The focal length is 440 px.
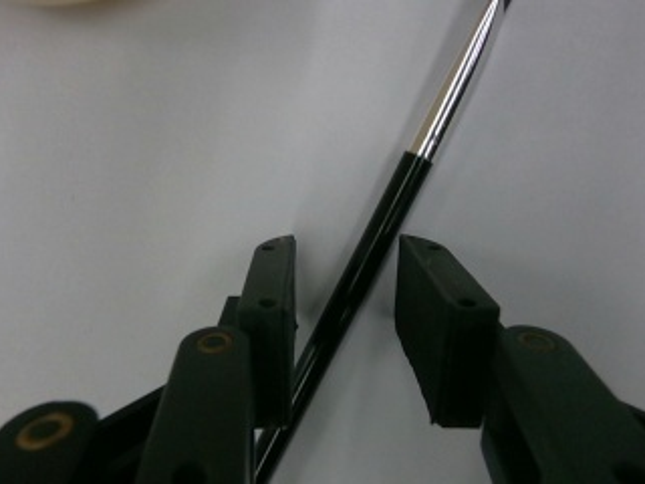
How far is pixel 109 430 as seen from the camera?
60 mm

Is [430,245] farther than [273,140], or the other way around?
[273,140]

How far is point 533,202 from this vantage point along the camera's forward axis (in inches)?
4.52

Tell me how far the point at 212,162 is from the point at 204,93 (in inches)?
0.74

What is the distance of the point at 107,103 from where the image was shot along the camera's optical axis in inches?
4.76

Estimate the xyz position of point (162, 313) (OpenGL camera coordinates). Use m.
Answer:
(-0.046, -0.020, -0.123)

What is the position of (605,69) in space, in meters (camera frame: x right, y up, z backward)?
(0.072, 0.044, -0.112)

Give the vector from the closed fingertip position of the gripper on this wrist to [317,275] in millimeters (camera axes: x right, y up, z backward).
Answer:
(-8, -2, -6)

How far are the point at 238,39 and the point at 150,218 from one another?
0.055 metres

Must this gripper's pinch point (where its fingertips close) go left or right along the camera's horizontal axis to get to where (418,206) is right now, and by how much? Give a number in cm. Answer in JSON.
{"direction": "right", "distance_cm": 1.8}

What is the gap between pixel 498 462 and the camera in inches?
2.60

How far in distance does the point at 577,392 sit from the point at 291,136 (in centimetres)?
8.8

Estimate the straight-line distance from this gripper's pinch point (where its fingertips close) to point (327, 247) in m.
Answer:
0.010

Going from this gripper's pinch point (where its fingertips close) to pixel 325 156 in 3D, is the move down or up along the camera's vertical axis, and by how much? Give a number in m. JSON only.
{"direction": "up", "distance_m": 0.031}

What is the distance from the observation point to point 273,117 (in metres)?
0.118

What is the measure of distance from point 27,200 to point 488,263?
0.430ft

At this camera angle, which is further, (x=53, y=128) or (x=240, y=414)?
(x=53, y=128)

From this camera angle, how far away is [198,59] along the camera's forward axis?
0.118 m

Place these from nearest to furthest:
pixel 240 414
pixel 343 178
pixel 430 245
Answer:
pixel 240 414 → pixel 430 245 → pixel 343 178

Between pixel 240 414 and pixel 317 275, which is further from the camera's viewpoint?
pixel 317 275

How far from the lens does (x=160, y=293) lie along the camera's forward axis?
12.3cm

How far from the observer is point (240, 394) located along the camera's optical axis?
0.188 ft

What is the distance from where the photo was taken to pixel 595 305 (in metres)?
0.116

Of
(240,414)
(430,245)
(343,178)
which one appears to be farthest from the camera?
(343,178)

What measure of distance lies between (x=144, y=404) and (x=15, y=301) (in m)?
0.087

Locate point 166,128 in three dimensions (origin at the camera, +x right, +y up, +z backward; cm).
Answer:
(-4.3, 3.2, -12.0)
